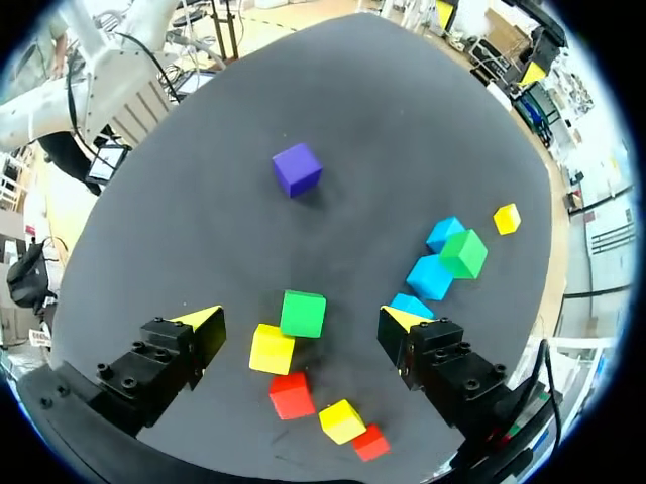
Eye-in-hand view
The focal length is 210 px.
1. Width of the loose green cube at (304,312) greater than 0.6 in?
Yes
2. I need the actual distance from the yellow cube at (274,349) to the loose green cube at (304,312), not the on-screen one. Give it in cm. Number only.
3.6
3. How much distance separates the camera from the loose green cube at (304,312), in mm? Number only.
140
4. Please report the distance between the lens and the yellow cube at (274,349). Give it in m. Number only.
0.134
